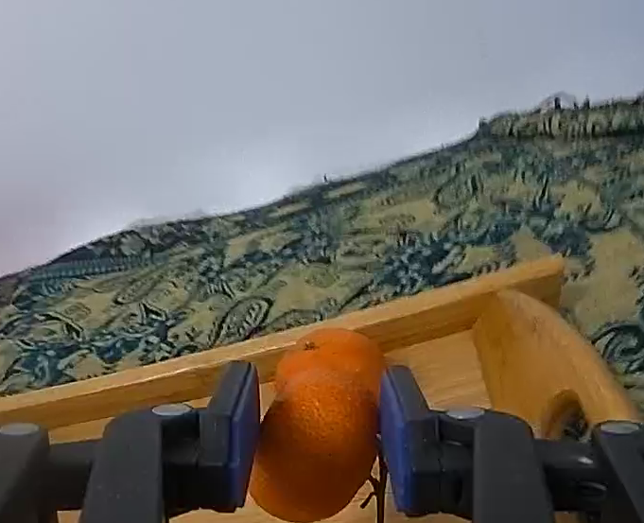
Input: How far does the camera sit from point x=501, y=318? I need it in meters.
Output: Roughly 0.260 m
Input: What's the camera depth reading for point x=378, y=269? I need it in meters.
Output: Roughly 0.382 m
Input: What distance is point x=112, y=81 from the camera at? I need it in meters.
Output: Roughly 0.626 m
Input: distance from camera to point x=439, y=392? I need it in meters.
Output: Roughly 0.257 m
